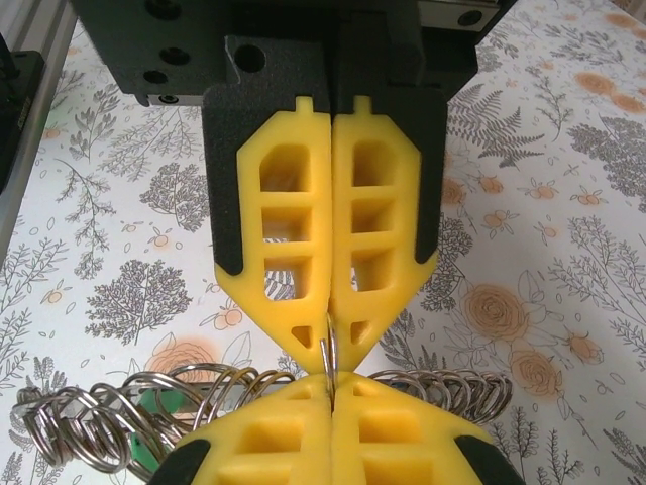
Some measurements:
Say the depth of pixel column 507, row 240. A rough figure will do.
29 cm
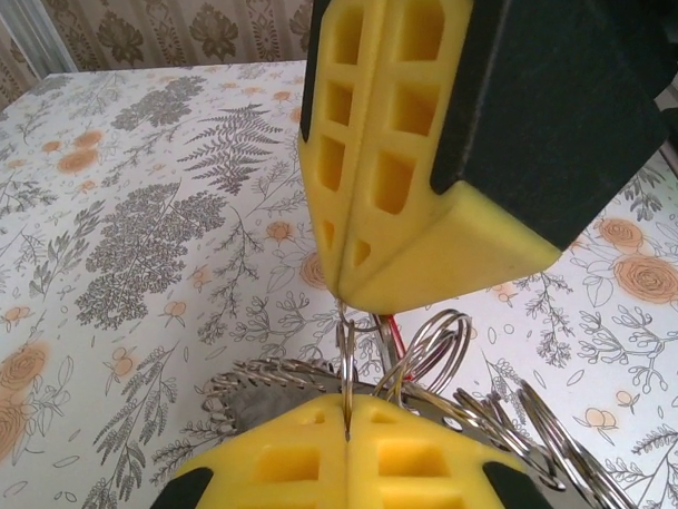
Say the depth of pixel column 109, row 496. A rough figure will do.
21 cm
